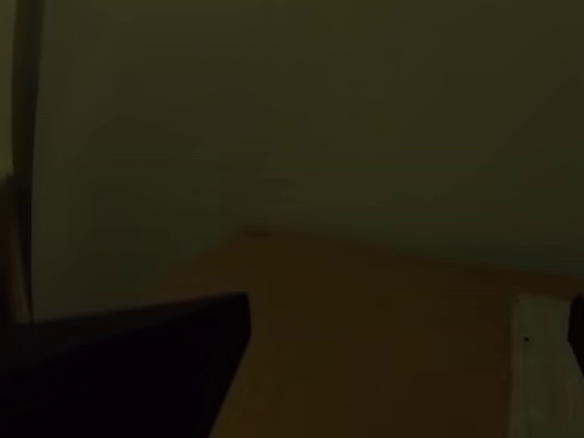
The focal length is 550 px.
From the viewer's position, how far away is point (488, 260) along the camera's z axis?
1.852 feet

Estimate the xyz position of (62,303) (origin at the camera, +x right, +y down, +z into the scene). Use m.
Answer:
(-0.371, 0.137, 0.809)

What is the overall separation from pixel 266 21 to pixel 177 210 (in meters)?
0.257

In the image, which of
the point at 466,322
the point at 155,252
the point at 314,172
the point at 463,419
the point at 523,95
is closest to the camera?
the point at 463,419

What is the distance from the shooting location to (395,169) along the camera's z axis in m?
0.573

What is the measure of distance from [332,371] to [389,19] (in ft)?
1.216

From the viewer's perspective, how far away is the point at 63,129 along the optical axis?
71.6cm

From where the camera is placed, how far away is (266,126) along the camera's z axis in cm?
60.9

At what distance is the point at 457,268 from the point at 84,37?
0.550 meters

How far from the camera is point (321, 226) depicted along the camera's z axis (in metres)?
0.615

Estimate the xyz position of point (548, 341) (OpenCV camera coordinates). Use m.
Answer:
(0.184, 0.094, 0.362)

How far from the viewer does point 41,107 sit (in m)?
0.723

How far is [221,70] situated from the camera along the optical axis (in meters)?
0.610

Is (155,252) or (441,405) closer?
(441,405)

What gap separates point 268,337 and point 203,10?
0.404 m

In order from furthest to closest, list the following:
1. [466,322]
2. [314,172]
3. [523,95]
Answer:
[314,172], [523,95], [466,322]

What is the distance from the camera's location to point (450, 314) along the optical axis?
1.324 ft

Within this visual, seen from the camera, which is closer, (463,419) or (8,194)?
(463,419)

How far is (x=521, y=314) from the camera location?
0.400 meters

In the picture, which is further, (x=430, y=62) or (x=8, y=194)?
(x=8, y=194)

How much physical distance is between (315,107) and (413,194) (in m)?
0.141

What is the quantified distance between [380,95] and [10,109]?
1.858 feet

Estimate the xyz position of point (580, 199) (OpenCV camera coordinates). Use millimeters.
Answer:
(300, -17, 516)
